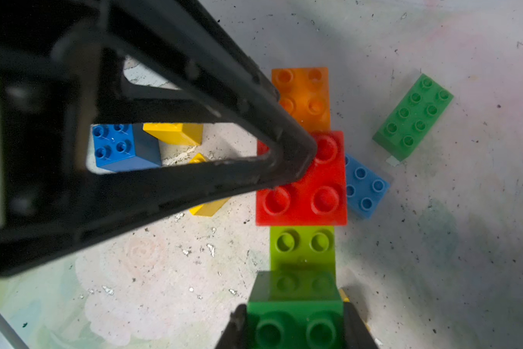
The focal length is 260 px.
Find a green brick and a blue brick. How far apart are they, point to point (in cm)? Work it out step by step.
Green brick: at (401, 132), depth: about 21.8 cm
Blue brick: at (368, 187), depth: about 20.9 cm
Offset in the image plane: about 5.2 cm
Depth offset = 21.8 - 20.9 = 0.9 cm
Distance = sqrt(offset in the image plane^2 + depth offset^2) = sqrt(5.2^2 + 0.9^2) = 5.3 cm
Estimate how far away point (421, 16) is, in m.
0.260
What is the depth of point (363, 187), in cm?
20.9
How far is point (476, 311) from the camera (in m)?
0.206
